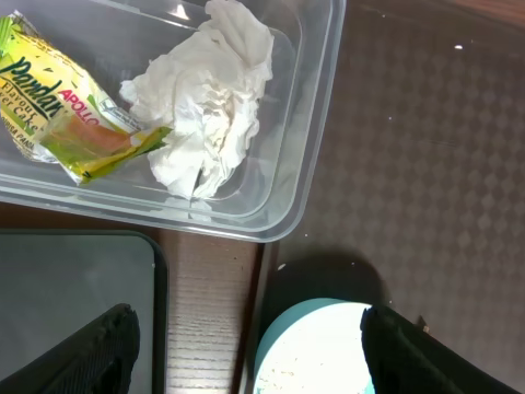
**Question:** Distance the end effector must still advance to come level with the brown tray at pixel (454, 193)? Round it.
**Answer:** 8 inches

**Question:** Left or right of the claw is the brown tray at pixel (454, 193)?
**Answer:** right

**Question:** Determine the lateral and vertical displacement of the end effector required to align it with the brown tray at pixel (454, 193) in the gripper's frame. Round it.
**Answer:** right 7 inches; down 2 inches

